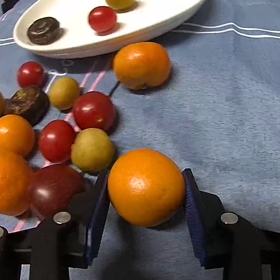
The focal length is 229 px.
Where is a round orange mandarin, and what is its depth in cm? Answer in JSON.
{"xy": [146, 186], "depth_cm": 9.5}
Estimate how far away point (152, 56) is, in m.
0.155
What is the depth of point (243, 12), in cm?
22.6
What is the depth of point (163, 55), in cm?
15.9
